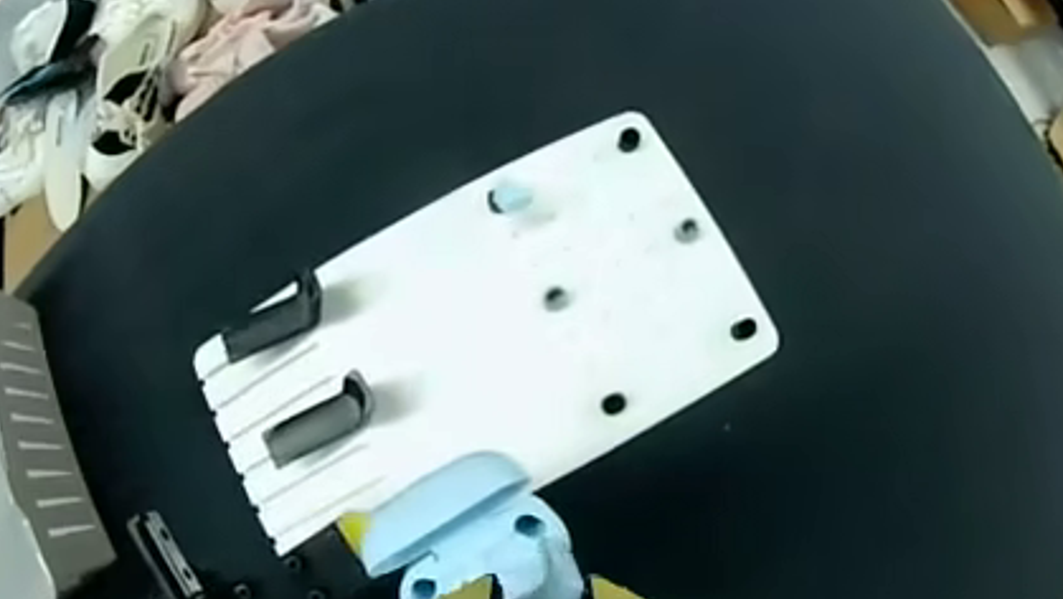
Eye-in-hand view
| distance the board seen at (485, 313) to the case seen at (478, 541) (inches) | 6 |
